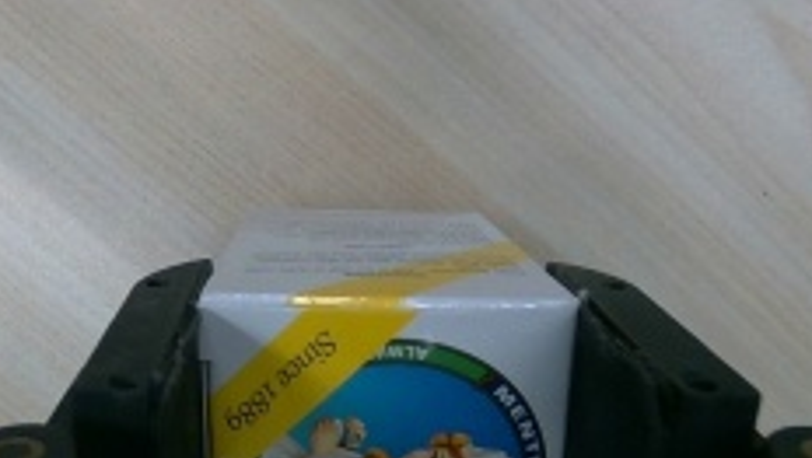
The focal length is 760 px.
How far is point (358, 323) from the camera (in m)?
0.078
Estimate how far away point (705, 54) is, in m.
0.169
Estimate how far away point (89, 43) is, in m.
0.170
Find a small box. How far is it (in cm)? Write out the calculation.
Location: (390, 319)
Opposite edges: (211, 426), (561, 426)
Size in the image = 561 − 211 = 350 px
Actual size ≈ 3.7 cm
Depth = focal length × actual size ÷ size in the image = 760 × 3.7 ÷ 350 = 8.0 cm
